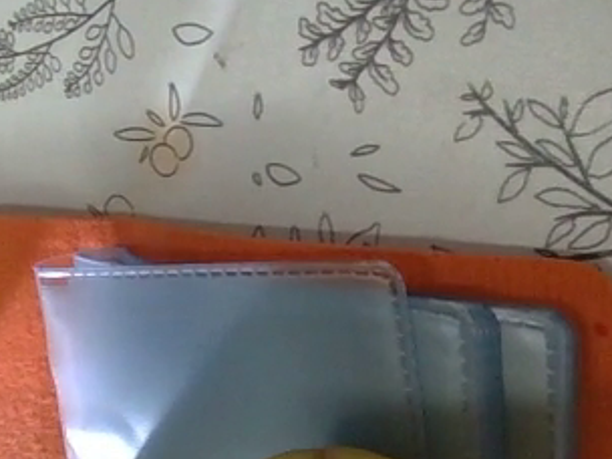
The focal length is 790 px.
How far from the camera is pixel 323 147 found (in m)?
0.101

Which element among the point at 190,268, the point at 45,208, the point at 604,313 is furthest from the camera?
the point at 45,208

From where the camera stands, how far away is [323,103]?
0.326 ft

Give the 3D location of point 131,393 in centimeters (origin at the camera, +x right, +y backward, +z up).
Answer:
(-2.5, -11.5, -2.4)

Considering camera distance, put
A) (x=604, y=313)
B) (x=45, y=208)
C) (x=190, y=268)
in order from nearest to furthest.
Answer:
(x=604, y=313) < (x=190, y=268) < (x=45, y=208)

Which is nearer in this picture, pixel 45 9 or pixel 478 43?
pixel 478 43

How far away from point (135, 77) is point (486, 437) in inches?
2.72

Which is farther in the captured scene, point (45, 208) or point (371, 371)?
point (45, 208)

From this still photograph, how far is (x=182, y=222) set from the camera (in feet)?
0.378

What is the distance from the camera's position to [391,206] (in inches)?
3.83

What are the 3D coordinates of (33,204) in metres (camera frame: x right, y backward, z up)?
(-0.045, -0.131, 0.004)

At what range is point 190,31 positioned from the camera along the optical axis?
108 mm

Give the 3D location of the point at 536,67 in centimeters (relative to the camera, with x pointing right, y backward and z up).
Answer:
(2.5, -8.5, 1.8)

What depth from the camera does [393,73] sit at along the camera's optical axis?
0.094 meters

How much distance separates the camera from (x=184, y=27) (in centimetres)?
10.8

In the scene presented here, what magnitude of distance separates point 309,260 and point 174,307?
0.068ft

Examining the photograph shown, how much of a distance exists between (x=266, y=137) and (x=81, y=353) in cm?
4.4

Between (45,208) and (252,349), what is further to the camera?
(45,208)

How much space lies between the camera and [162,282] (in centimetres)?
10.9

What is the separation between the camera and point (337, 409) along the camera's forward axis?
9.8 cm

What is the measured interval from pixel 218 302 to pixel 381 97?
1.35 inches

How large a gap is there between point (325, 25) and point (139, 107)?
3.3 centimetres

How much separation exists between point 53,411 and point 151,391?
29mm
